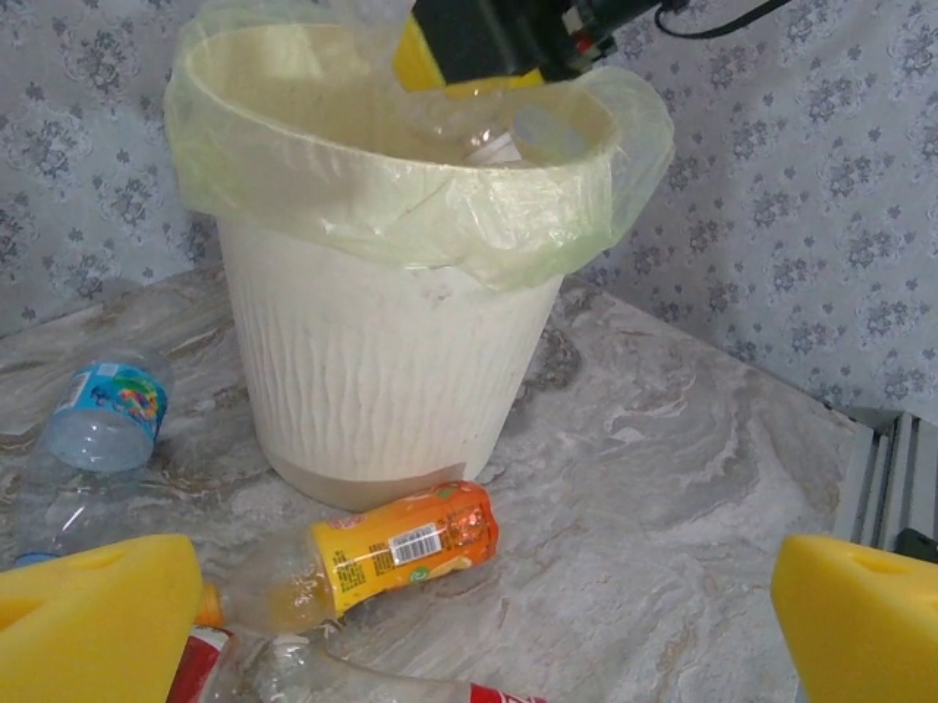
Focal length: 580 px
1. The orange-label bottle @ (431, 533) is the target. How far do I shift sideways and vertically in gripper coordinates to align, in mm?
34 millimeters left; 206 millimeters down
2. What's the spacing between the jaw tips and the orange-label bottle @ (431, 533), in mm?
310 millimeters
